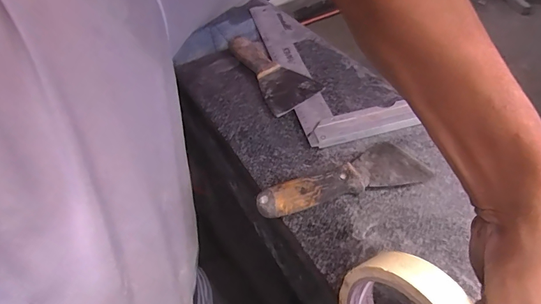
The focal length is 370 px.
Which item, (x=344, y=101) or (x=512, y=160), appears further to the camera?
(x=344, y=101)

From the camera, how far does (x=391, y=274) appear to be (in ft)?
0.70

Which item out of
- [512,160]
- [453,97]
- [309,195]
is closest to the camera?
[512,160]

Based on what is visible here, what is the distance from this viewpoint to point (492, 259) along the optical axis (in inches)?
7.87

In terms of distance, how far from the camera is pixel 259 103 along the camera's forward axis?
47.3cm

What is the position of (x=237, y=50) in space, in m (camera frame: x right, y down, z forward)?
(-0.048, -0.148, 0.533)

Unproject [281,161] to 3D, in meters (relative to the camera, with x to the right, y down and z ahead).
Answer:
(0.012, 0.010, 0.402)

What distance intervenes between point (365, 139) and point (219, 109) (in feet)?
0.62

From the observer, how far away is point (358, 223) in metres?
0.34

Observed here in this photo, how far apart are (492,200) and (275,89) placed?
31.5 cm

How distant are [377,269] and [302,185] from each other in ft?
0.47

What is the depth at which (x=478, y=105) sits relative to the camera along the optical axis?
217 mm

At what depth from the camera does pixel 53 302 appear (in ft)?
0.70

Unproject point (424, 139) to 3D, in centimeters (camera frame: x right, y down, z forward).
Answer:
(17.2, -1.4, 40.9)

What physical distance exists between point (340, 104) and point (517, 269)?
0.985 feet

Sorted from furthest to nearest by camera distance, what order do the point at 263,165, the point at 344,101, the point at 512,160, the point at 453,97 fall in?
1. the point at 344,101
2. the point at 263,165
3. the point at 453,97
4. the point at 512,160

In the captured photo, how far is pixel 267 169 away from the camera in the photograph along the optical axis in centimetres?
39.6

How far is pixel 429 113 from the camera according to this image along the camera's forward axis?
0.795ft

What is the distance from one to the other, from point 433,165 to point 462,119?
0.549ft

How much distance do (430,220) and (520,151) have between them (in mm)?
153

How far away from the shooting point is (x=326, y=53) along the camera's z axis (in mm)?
540

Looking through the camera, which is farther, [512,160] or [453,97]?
[453,97]

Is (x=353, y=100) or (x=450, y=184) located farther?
(x=353, y=100)
